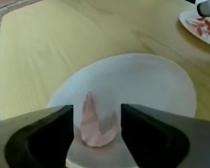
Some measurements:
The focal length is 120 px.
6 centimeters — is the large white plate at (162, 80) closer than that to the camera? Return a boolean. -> false
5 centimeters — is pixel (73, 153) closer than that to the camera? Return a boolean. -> false
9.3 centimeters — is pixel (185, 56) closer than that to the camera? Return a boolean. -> false
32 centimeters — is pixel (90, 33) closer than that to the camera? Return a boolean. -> true
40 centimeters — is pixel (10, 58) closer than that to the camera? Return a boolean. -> true
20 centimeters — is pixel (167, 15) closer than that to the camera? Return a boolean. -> false
